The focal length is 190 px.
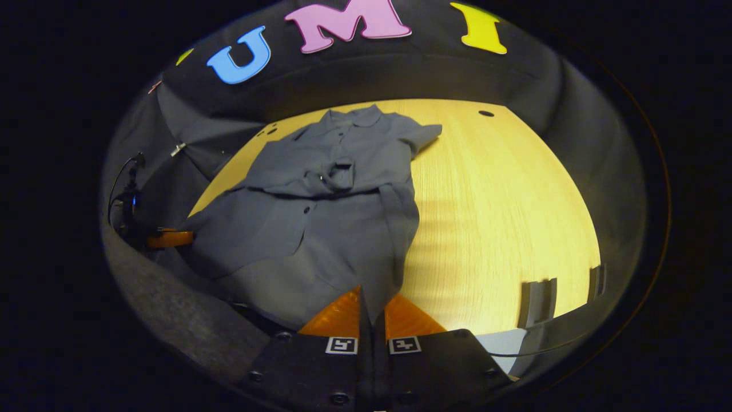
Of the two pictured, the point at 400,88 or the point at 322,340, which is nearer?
the point at 322,340

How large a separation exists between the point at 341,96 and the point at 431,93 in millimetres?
345

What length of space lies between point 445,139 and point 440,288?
0.361 m

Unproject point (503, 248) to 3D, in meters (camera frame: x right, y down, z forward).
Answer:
(0.188, 0.059, 0.197)

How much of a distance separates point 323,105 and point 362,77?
0.725ft

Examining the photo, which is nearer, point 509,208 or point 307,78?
point 509,208

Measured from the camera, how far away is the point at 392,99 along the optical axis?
57.6 cm

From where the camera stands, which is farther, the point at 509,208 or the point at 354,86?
the point at 354,86

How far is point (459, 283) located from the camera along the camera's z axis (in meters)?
0.187

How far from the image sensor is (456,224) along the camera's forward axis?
0.792 feet

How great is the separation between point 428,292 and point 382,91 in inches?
27.79

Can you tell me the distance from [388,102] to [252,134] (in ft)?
2.286

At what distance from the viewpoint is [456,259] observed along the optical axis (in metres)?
0.209

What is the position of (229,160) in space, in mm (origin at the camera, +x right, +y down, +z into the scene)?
(-741, -305, 742)

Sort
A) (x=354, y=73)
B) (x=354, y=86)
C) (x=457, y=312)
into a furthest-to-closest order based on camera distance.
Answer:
1. (x=354, y=86)
2. (x=354, y=73)
3. (x=457, y=312)

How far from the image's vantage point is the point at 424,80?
1.500 feet

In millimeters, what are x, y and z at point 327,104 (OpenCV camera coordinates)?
(-163, -494, 622)

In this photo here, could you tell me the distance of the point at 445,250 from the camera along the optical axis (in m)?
0.220

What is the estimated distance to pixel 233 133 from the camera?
0.679 m

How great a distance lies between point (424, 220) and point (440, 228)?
0.027m

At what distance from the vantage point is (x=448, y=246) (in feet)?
0.730

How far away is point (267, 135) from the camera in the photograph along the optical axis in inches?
25.39

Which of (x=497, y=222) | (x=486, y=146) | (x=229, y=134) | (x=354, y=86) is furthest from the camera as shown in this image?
(x=229, y=134)
